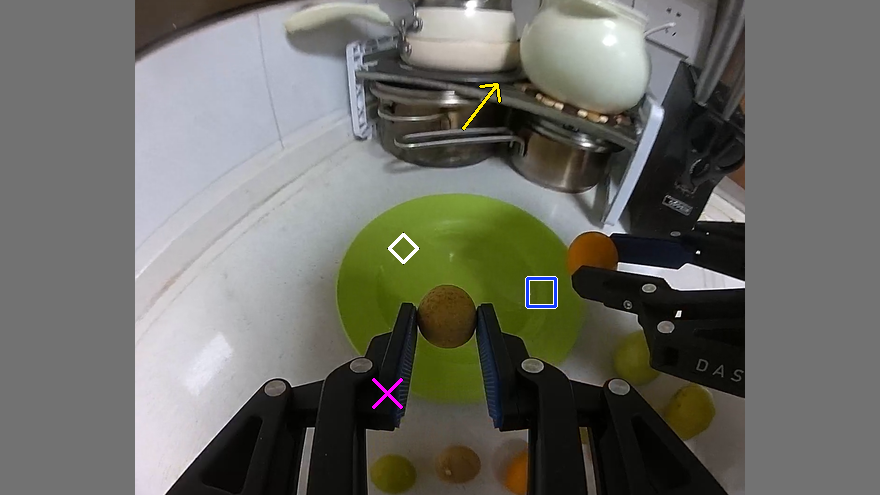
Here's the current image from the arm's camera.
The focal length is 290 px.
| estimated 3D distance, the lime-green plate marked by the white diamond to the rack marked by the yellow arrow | 22.1 cm |
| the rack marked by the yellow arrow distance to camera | 30.0 cm |
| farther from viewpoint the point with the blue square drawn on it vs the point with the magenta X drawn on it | the point with the blue square drawn on it |
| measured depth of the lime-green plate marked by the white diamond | 28.8 cm |
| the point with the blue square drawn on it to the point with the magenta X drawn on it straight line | 21.0 cm |
